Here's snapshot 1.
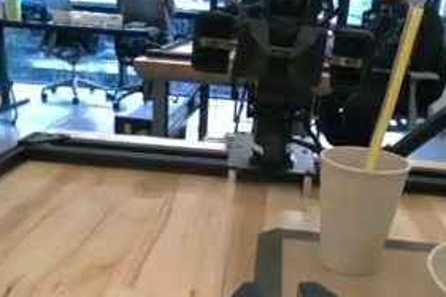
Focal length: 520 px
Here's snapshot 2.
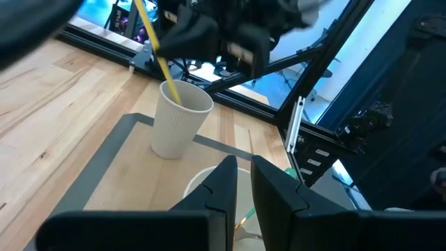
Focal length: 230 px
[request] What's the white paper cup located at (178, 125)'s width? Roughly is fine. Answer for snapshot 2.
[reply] Approximately 3 inches.
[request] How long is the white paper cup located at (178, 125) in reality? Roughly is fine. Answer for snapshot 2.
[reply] It measures roughly 5 inches.
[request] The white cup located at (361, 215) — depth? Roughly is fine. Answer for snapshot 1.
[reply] Estimated at 19 inches.
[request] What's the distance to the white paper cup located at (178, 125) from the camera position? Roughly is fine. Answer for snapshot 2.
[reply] It's about 13 inches away.
